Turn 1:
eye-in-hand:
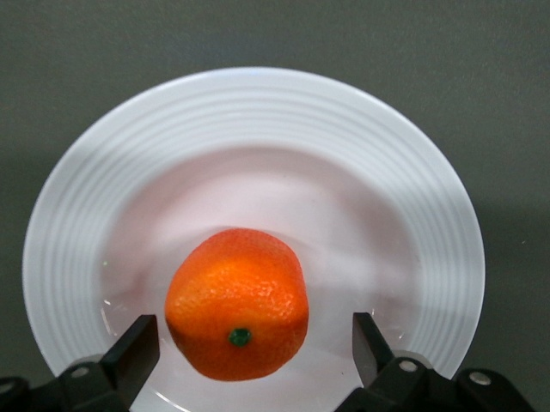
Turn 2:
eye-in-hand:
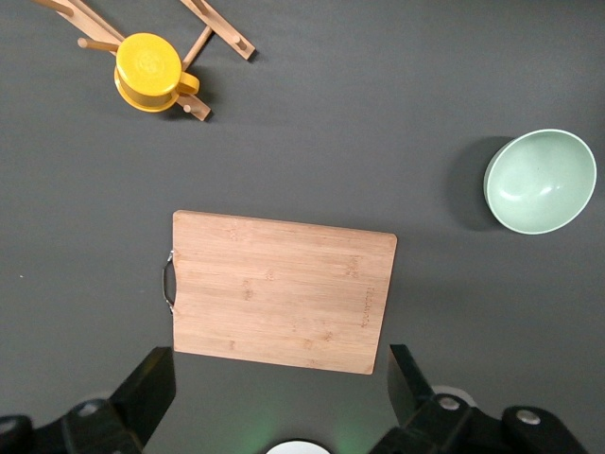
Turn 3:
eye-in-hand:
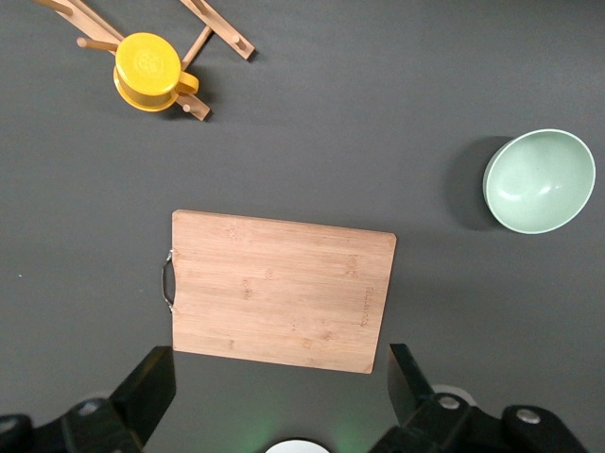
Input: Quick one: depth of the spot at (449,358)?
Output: That's 59.5 cm.
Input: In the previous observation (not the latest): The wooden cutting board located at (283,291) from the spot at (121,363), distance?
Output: About 31.8 cm, straight-line.
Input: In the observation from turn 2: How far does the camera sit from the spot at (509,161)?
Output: Estimated at 49.9 cm.
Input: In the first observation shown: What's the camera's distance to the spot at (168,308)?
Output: Somewhere near 14.1 cm.
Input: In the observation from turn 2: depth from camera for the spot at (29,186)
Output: I'd say 54.6 cm.
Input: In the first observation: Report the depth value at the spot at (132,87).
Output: Roughly 16.3 cm.
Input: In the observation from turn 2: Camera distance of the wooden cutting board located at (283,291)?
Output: Maybe 56.1 cm.
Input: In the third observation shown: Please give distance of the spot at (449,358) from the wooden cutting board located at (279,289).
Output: roughly 30.2 cm
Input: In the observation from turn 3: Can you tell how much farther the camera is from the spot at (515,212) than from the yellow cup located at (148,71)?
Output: Approximately 11.0 cm.
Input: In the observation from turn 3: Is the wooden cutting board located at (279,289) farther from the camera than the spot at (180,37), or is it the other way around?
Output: The wooden cutting board located at (279,289) is deeper.
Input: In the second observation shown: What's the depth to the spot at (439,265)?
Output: Approximately 55.2 cm.
